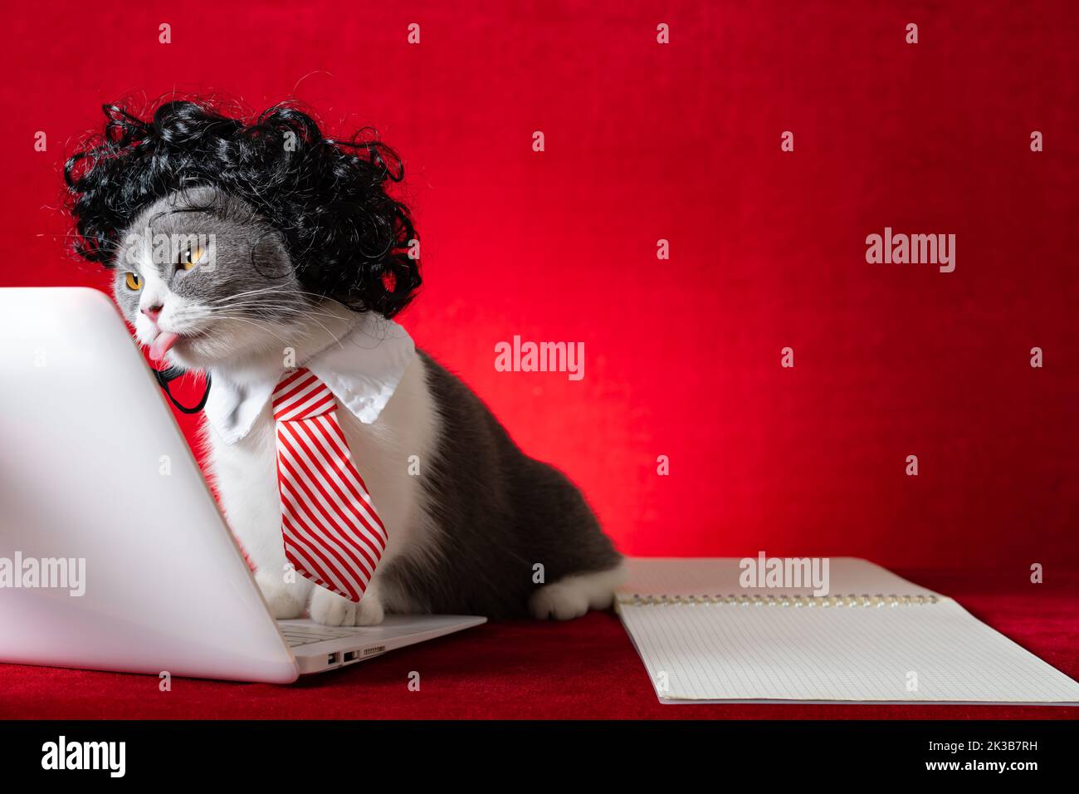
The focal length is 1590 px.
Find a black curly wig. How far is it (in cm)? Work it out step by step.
Pixel: (258, 175)
Opposite edges: (76, 153), (417, 237)
Span in the image = sqrt((417 - 76)^2 + (237 - 153)^2) = 351 px
Real span ≈ 19.3 cm
Depth = focal length * real span / span in the image = 1590 * 19.3 / 351 = 87.4 cm
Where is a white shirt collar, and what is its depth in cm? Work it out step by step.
Pixel: (334, 366)
Opposite edges: (207, 414), (414, 347)
Span in the image = sqrt((414 - 207)^2 + (414 - 347)^2) = 218 px
Real span ≈ 12.1 cm
Depth = focal length * real span / span in the image = 1590 * 12.1 / 218 = 88.3 cm
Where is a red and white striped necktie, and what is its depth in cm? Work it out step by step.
Pixel: (323, 491)
Opposite edges: (292, 372), (351, 599)
Span in the image = sqrt((351 - 292)^2 + (599 - 372)^2) = 235 px
Real span ≈ 12.7 cm
Depth = focal length * real span / span in the image = 1590 * 12.7 / 235 = 85.9 cm
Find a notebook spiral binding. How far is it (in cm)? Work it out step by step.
Pixel: (780, 600)
Opposite edges: (618, 600), (938, 600)
Span in the image = 938 - 618 = 320 px
Real span ≈ 20.8 cm
Depth = focal length * real span / span in the image = 1590 * 20.8 / 320 = 103.3 cm
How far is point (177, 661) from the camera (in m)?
0.765
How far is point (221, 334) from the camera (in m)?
0.849
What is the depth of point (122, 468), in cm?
70.6
